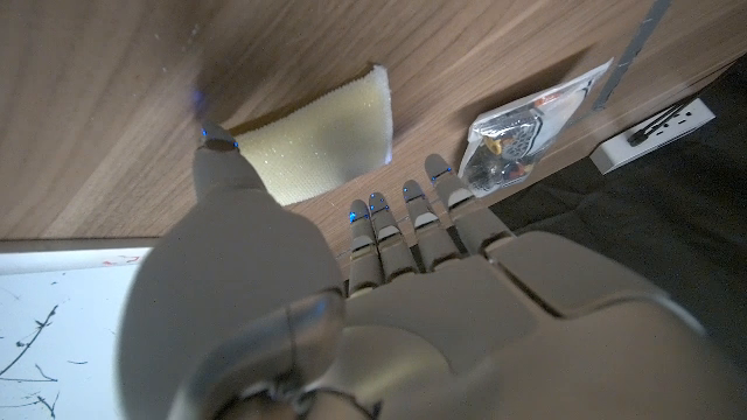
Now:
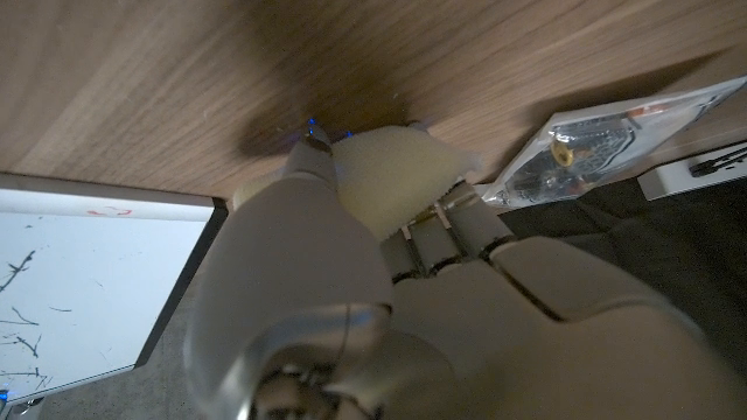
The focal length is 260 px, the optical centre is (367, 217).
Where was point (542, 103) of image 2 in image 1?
[466, 107]
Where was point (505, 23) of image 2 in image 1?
[408, 59]
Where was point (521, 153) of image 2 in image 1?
[465, 151]
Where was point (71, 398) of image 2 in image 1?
out of view
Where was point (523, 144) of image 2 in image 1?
[466, 143]
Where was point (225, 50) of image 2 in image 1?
[207, 113]
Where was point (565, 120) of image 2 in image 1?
[485, 118]
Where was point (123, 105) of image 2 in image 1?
[133, 166]
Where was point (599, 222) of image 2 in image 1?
[566, 201]
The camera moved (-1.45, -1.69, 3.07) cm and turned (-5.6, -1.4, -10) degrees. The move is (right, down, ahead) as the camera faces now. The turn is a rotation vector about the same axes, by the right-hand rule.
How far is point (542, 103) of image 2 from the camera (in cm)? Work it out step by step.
Same point in image 1: (466, 107)
Lens distortion: small, but non-square pixels can throw off triangulation
Depth by eye: about 16.8 cm
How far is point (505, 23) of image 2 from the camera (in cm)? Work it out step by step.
Same point in image 1: (408, 59)
Lens distortion: small, but non-square pixels can throw off triangulation
Depth by eye: about 10.3 cm
